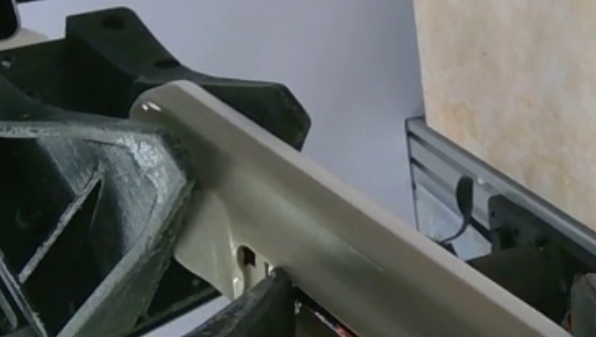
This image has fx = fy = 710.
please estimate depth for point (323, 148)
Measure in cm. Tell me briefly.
Point (323, 148) has a depth from the camera of 73.7 centimeters.
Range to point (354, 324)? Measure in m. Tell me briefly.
Relative to the camera, point (354, 324) sits at a depth of 0.134 meters.
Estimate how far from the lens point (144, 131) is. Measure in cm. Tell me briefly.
Point (144, 131) is at a depth of 15.8 centimeters.
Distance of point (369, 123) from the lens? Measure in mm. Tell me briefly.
Relative to the camera, point (369, 123) sits at a depth of 738 millimeters.
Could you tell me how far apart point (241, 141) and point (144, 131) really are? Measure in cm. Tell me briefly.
The estimated distance from point (144, 131) to point (241, 141) is 2.0 centimeters.
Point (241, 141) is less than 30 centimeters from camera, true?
Yes
